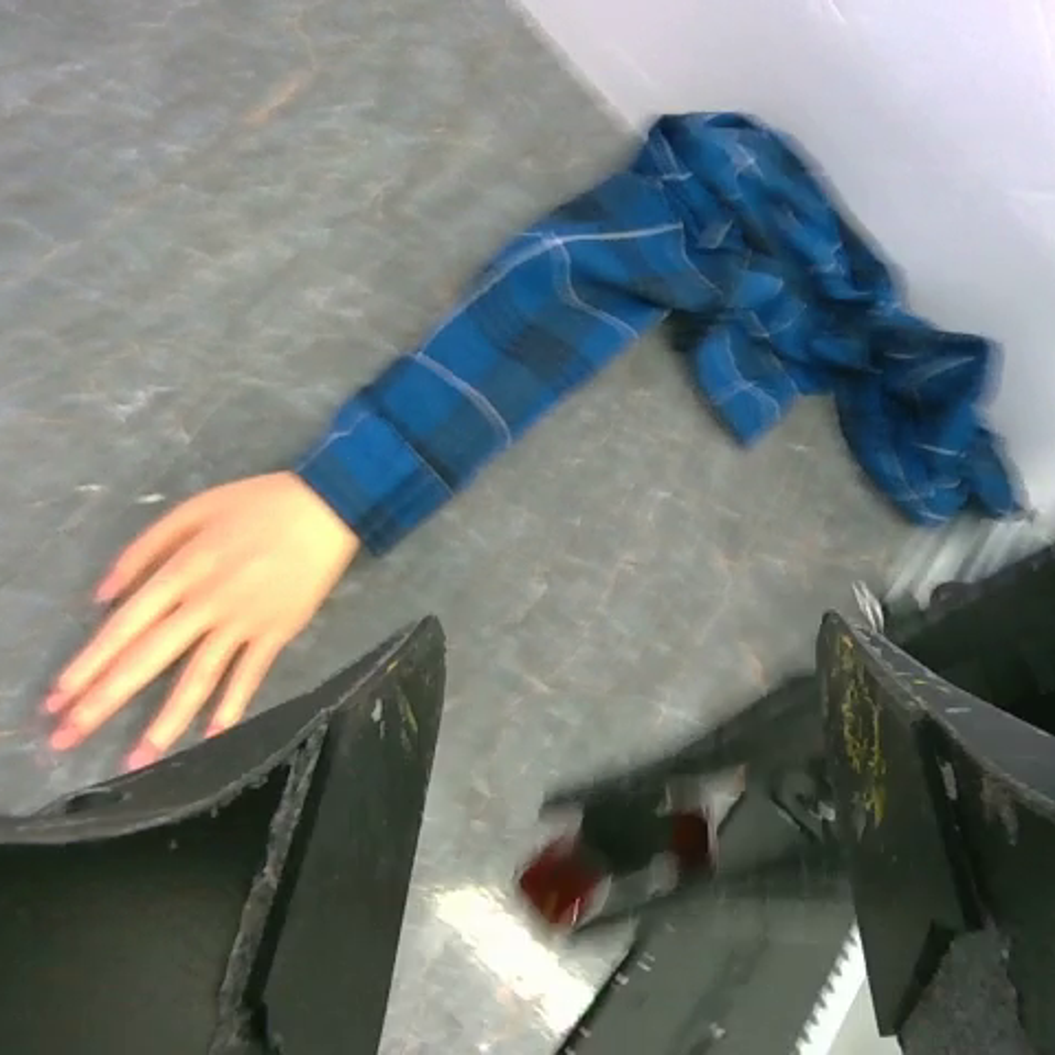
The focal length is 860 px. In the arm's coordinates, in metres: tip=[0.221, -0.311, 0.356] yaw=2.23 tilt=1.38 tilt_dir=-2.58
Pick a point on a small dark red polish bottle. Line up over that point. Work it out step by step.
Small dark red polish bottle: at (607, 858)
Going straight down, the gripper lands at: (330, 854)
Gap right in the picture ~ 0.010 m
Gap up in the picture ~ -0.032 m
Picture right, in the arm's axes = (cos(yaw), sin(yaw)) = (cos(2.23), sin(2.23)) = (-0.612, 0.790)
Picture up, in the arm's axes = (-sin(yaw), cos(yaw)) = (-0.790, -0.612)
Move = gap right * picture right + gap up * picture up = 0.010 * (-0.612, 0.790) + (-0.032) * (-0.790, -0.612) = (0.019, 0.027) m
Goal = tip + move = (0.221, -0.311) + (0.019, 0.027) = (0.240, -0.284) m
Distance to move = sqrt(0.019**2 + 0.027**2) = 0.033 m
Lined up before the move (within 0.02 m)? 0.033 >= 0.02, so no
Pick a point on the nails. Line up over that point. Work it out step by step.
Nails: at (62, 737)
Going straight down, the gripper lands at: (330, 854)
Gap right in the picture ~ -0.125 m
Gap up in the picture ~ 0.043 m
Picture right, in the arm's axes = (cos(yaw), sin(yaw)) = (cos(2.23), sin(2.23)) = (-0.612, 0.790)
Picture up, in the arm's axes = (-sin(yaw), cos(yaw)) = (-0.790, -0.612)
Move = gap right * picture right + gap up * picture up = -0.125 * (-0.612, 0.790) + 0.043 * (-0.790, -0.612) = (0.043, -0.125) m
Goal = tip + move = (0.221, -0.311) + (0.043, -0.125) = (0.264, -0.436) m
Distance to move = sqrt(0.043**2 + (-0.125)**2) = 0.132 m
Lined up before the move (within 0.02 m)? 0.132 >= 0.02, so no
